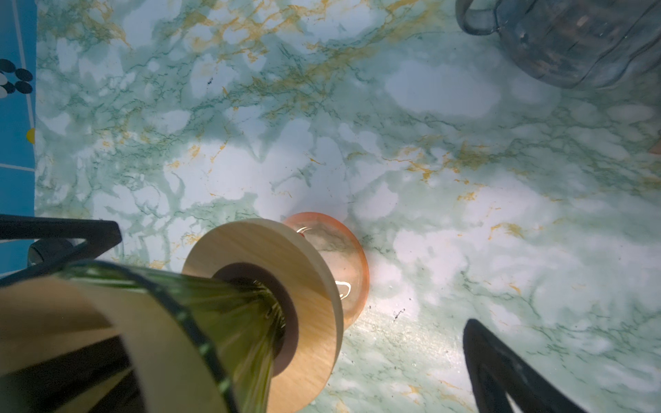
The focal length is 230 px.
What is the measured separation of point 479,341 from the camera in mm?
82

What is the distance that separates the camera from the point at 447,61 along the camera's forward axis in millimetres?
179

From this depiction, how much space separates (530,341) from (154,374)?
227 mm

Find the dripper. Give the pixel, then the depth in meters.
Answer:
(222, 304), 0.080 meters

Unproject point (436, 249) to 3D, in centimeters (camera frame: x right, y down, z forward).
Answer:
(7.1, 3.7, 18.9)

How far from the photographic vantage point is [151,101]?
0.885 ft

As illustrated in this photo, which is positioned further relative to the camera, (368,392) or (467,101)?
(368,392)

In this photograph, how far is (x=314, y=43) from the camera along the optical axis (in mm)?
208

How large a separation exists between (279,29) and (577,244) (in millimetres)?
295

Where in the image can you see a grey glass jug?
(579, 40)

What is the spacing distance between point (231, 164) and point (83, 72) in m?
0.26

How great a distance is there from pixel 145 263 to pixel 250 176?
190 millimetres

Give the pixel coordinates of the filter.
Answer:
[117, 322]

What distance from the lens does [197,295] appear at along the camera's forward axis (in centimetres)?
7.3

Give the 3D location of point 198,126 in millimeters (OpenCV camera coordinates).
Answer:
(-166, -77, 252)

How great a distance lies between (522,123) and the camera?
167mm

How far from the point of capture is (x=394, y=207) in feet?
0.65

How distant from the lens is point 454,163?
0.18 meters

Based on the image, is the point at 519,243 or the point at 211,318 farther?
the point at 519,243

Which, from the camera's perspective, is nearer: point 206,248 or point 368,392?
point 206,248
